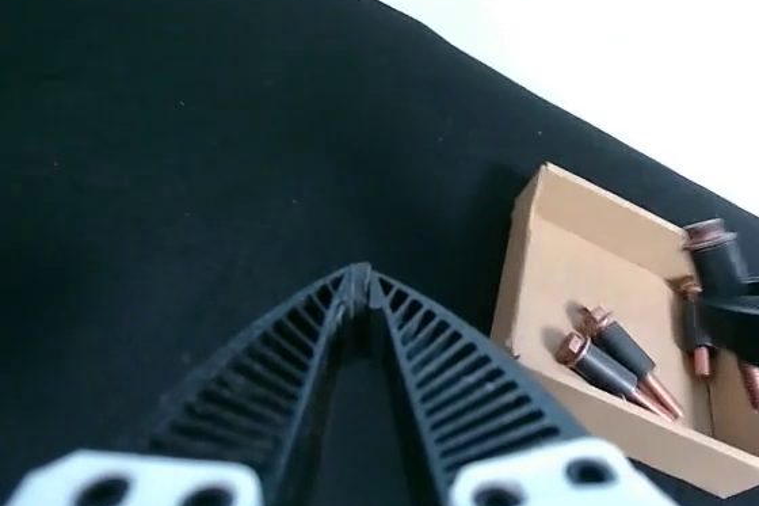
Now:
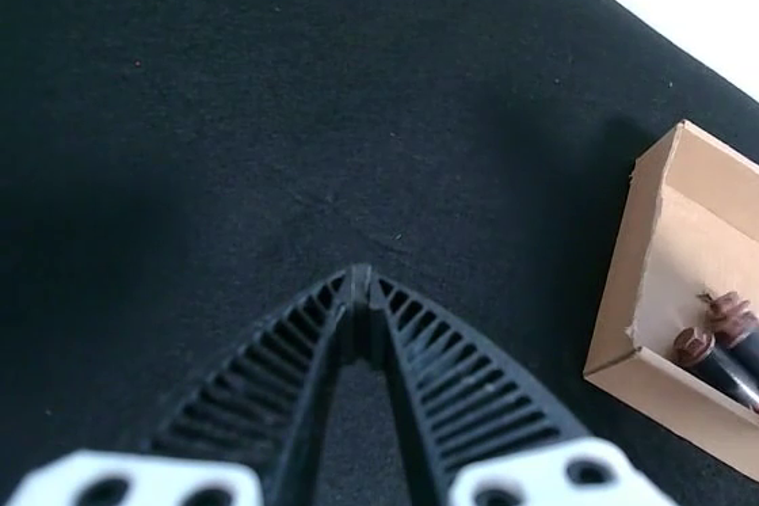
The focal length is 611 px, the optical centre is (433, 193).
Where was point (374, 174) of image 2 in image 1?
[281, 237]
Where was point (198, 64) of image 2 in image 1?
[111, 160]
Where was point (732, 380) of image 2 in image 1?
[607, 376]
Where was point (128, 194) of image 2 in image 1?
[55, 281]
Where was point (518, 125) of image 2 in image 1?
[407, 181]
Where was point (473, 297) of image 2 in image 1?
hidden
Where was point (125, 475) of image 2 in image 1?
on the gripper
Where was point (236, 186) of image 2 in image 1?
[155, 263]
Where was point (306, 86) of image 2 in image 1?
[213, 168]
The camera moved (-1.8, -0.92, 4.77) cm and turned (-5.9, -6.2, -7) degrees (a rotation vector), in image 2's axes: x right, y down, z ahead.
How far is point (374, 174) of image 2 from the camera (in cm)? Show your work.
In image 1: (281, 237)
Lens distortion: small
With the camera's turn undone = (281, 237) rotated by (5.9, 6.2, 7) degrees = (349, 159)
Shift in x = 349 - 374 = -25 px
Pixels from centre = 349 - 433 = -84 px
Depth = (focal length * move right - pixels from centre * move ahead) / shift = (611 * (-1.8) - (-84) * 4.77) / (-25) = (-1099.8 - (-400.68)) / (-25) = -699.12 / (-25) = 28.0 cm
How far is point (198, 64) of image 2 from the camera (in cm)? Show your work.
In image 1: (111, 160)
Lens distortion: small
With the camera's turn undone = (111, 160) rotated by (5.9, 6.2, 7) degrees = (197, 66)
Shift in y = 66 - 64 = 2 px, too small to triangulate
Estimated depth ≈ 29.7 cm
